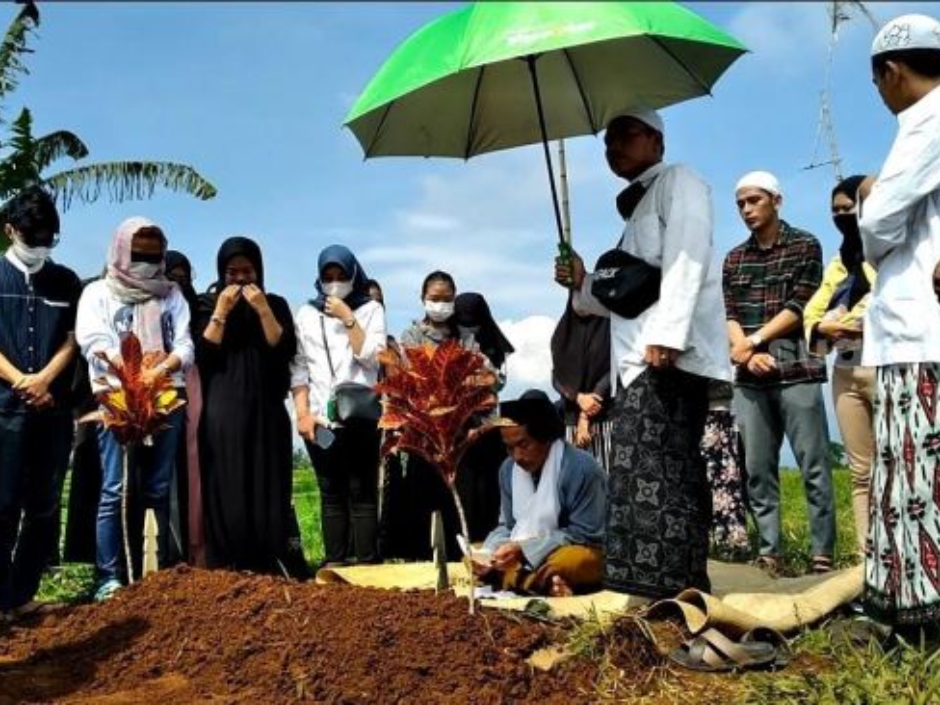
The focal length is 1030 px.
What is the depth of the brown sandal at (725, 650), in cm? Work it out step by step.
Opposite edges: (667, 654), (783, 654)
True size ≈ 38.9 cm
Apparent size = 783 − 667 = 116 px
Depth = focal length × true size / apparent size = 1030 × 38.9 / 116 = 345.4 cm
